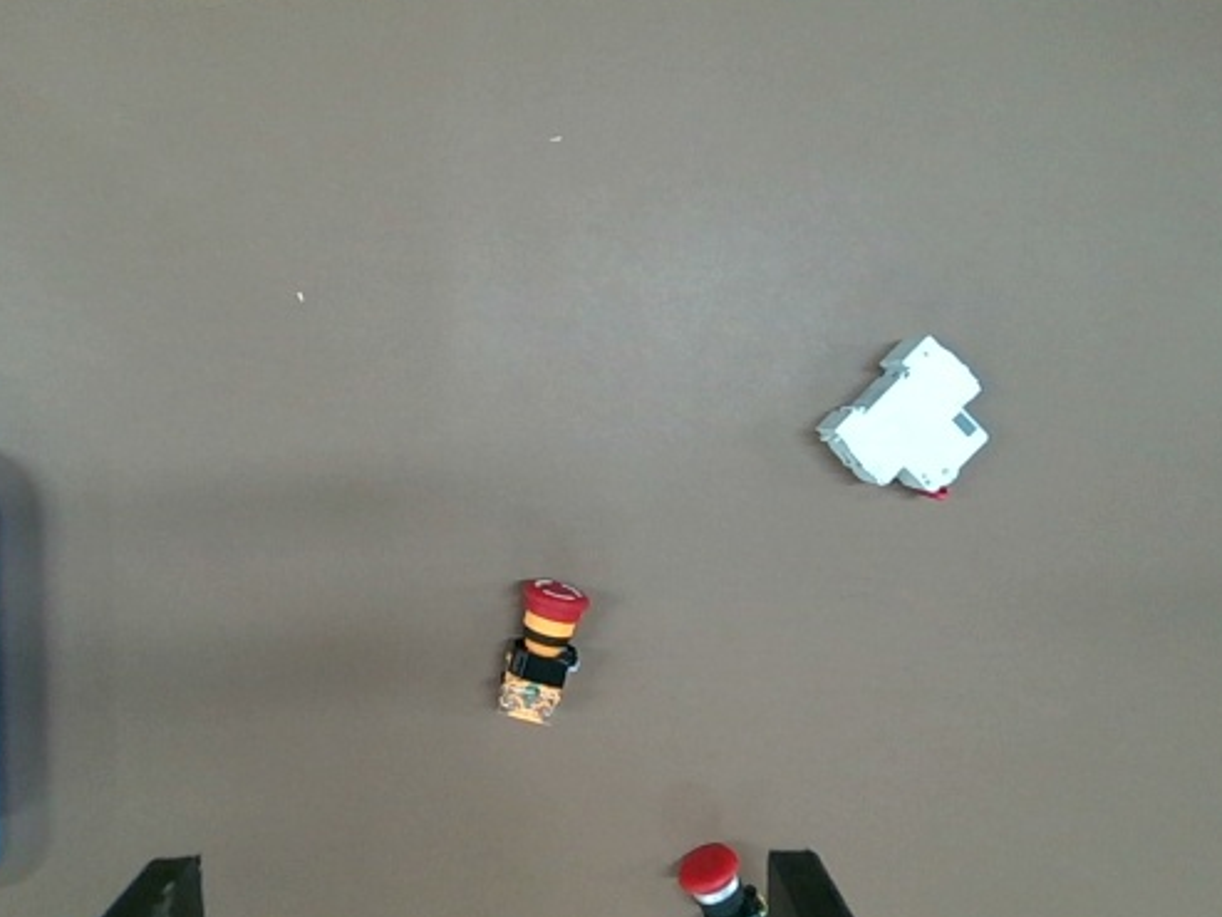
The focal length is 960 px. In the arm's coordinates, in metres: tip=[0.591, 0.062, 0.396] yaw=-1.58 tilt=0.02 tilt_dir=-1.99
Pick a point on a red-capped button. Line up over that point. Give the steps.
Red-capped button: pixel (551, 598)
Spot straight below the gripper: (512, 540)
Offset right in the image ≈ 0.022 m
Offset up in the image ≈ -0.029 m
Image right, in the arm's axes = (cos(yaw), sin(yaw)) = (cos(-1.58), sin(-1.58)) = (-0.009, -1.000)
Image up, in the arm's axes = (-sin(yaw), cos(yaw)) = (1.000, -0.009)
Move = offset right · image right + offset up · image up = 0.022 · (-0.009, -1.000) + (-0.029) · (1.000, -0.009) = (-0.029, -0.022) m
Target = tip + move = (0.591, 0.062) + (-0.029, -0.022) = (0.562, 0.040) m
Distance to move = √((-0.029)² + (-0.022)²) = 0.036 m
Lined up to begin with (within 0.02 m)? 0.036 ≥ 0.02, so no
